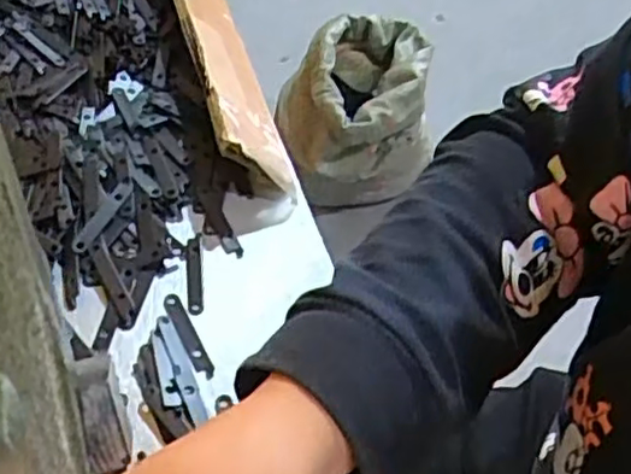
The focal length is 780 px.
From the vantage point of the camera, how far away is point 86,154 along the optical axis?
0.471 m

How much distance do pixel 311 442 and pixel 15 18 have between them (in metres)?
0.421

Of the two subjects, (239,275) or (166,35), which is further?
(166,35)

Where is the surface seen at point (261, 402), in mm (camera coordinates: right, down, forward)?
(-20, 61, 289)

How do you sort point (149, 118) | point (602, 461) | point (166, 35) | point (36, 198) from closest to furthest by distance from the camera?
point (602, 461) < point (36, 198) < point (149, 118) < point (166, 35)

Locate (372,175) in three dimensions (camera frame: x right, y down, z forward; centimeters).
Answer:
(10.3, -11.0, 140.0)

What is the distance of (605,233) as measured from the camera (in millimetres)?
348

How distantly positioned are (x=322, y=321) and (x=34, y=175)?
0.237m

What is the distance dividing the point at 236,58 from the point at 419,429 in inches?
12.29

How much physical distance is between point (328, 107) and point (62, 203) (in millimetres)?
886

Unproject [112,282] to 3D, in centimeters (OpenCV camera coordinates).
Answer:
(-11.0, 2.5, 42.9)

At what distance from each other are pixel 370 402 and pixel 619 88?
0.555 ft

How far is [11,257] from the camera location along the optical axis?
14.7 centimetres

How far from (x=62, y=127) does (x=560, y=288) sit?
315 millimetres

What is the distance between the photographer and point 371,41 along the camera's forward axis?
142.9cm

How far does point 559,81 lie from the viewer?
37.7cm

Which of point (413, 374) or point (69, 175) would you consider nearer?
point (413, 374)

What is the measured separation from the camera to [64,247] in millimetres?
434

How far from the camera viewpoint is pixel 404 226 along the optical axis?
34.6 cm

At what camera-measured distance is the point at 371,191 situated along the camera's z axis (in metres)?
1.493

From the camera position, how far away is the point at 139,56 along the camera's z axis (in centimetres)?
54.3

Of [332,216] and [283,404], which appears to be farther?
[332,216]

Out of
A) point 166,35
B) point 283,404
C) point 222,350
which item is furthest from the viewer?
point 166,35
